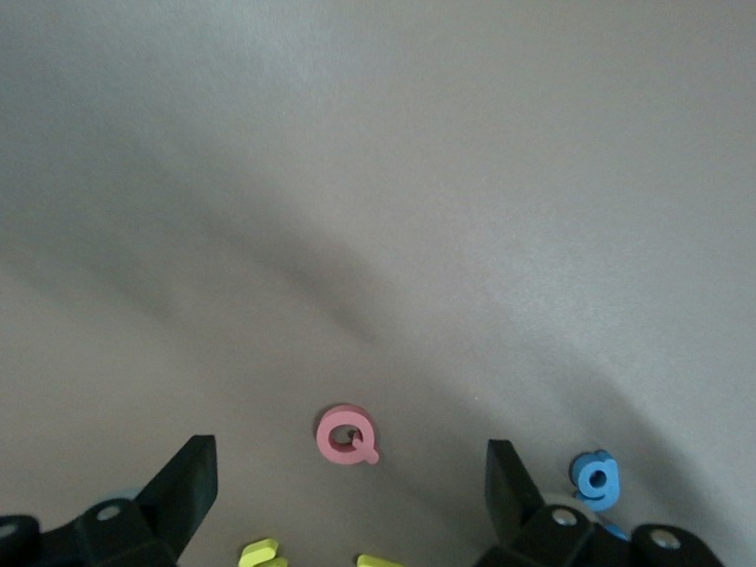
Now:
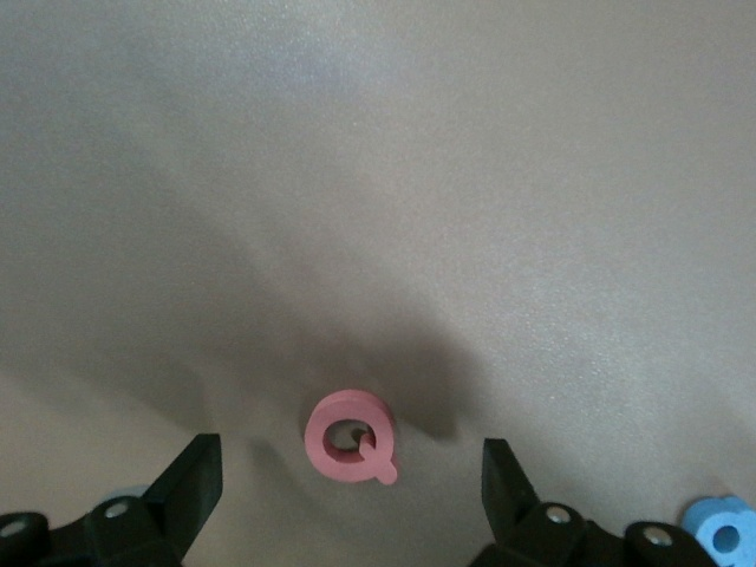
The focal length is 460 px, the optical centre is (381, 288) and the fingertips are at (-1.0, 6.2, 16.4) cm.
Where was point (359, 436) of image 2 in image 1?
[352, 434]
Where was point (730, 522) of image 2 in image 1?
[599, 468]
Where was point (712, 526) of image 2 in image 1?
[588, 471]
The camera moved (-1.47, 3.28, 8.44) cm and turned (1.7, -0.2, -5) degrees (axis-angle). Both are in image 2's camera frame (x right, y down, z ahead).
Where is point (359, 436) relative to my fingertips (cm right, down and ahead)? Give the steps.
Match in image 1: (352, 434)
Lens distortion: small
Without the rotation = (352, 434) rotated by (-1.7, 0.2, 5) degrees = (340, 446)
Parallax in x = 340 − 359 = -19 px
Pixels from centre = 340 − 381 = -41 px
Depth = (focal length × move right − pixels from centre × move ahead) ÷ parallax = (460 × (-1.47) − (-41) × 8.44) ÷ (-19) = (-676.2 − (-346.04)) ÷ (-19) = -330.16 ÷ (-19) = 17.4 cm
Right of the camera = (x − centre x) × depth ÷ focal length = (359 − 381) × 17.4 ÷ 460 = -0.8 cm
Down from the camera = (y − centre y) × depth ÷ focal length = (436 − 288) × 17.4 ÷ 460 = 5.6 cm
From the fingertips = (right, down, depth) − fingertips = (-0.8, 5.6, 17.4) − (-1.0, 6.2, 16.4) = (0.2, -0.6, 1.0) cm
Between the fingers? maybe
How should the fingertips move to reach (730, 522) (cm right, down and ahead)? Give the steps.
Match in image 1: (599, 468)
Lens distortion: small
Without the rotation = (599, 468) rotated by (-1.7, 0.2, 5) degrees = (586, 503)
Parallax in x = 586 − 730 = -144 px
Pixels from centre = 586 − 381 = 205 px
Depth = (focal length × move right − pixels from centre × move ahead) ÷ parallax = (460 × (-1.47) − 205 × 8.44) ÷ (-144) = (-676.2 − 1730.2) ÷ (-144) = -2406.4 ÷ (-144) = 16.7 cm
Right of the camera ≈ 12.8 cm
Down from the camera ≈ 8.6 cm
From the fingertips = (right, down, depth) − fingertips = (12.8, 8.6, 16.7) − (-1.0, 6.2, 16.4) = (13.8, 2.4, 0.3) cm
Between the fingers? no
